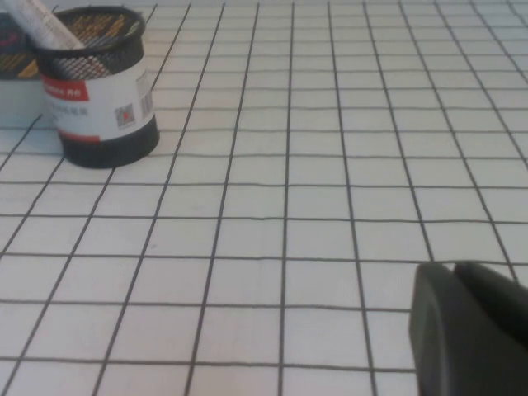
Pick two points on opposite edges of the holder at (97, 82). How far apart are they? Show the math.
Actual span: about 7.7 cm
Edge pixels: (45, 94), (147, 80)
Apparent span = sqrt((147 - 45)^2 + (94 - 80)^2) = 103 px
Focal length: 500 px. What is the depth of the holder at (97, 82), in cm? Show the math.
Distance = focal length * actual span / apparent span = 500 * 7.7 / 103 = 37.4 cm
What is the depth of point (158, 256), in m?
0.337
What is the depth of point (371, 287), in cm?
31.1
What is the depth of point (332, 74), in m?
0.531
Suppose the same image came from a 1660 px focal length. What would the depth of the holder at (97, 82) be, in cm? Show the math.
Distance = focal length * actual span / apparent span = 1660 * 7.7 / 103 = 124.1 cm
